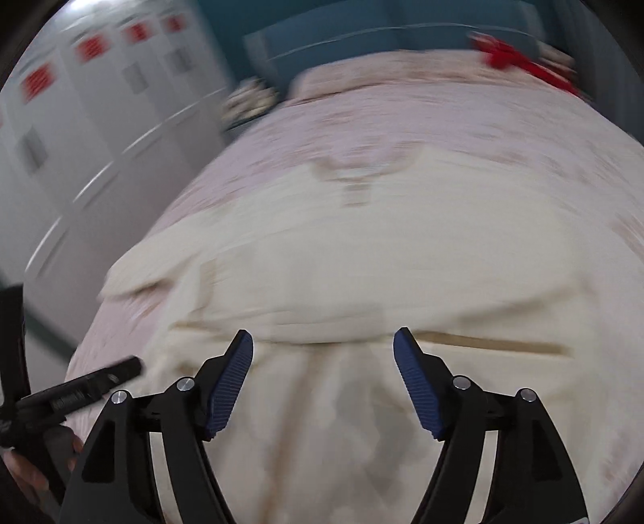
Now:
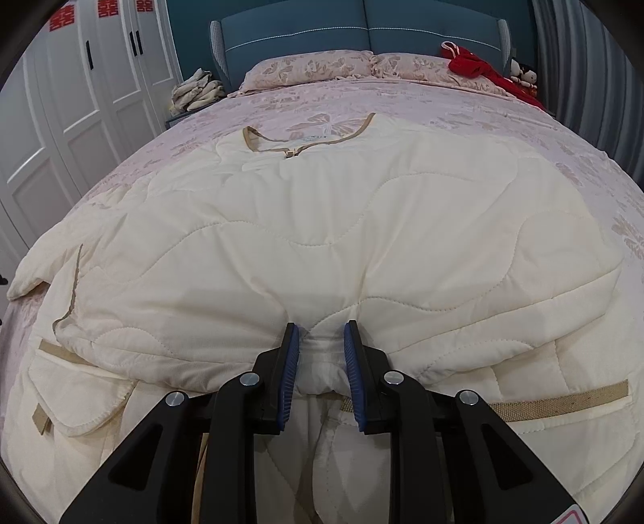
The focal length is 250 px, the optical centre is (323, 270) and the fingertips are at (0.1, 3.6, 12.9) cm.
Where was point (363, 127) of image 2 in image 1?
[415, 158]
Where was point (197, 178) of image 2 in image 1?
[287, 205]
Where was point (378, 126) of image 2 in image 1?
[426, 158]
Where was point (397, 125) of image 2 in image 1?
[440, 156]
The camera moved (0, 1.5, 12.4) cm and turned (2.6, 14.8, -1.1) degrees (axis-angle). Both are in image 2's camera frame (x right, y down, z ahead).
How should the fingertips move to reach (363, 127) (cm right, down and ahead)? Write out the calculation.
Same point in image 1: (415, 158)
Lens distortion: too large to triangulate
Depth by eye ≈ 26.1 cm
Right of the camera ≈ 4.8 cm
Down from the camera ≈ -17.2 cm
From the fingertips = (right, down, depth) − fingertips = (4.8, -17.2, 26.1) − (0.1, 3.6, 12.9) = (4.7, -20.8, 13.2) cm
Between the fingers? no
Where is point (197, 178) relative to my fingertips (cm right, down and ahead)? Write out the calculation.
Same point in image 1: (287, 205)
Lens distortion: too large to triangulate
Depth by eye ≈ 21.5 cm
Right of the camera ≈ -12.6 cm
Down from the camera ≈ -9.2 cm
From the fingertips = (right, down, depth) − fingertips = (-12.6, -9.2, 21.5) − (0.1, 3.6, 12.9) = (-12.7, -12.8, 8.6) cm
Between the fingers? no
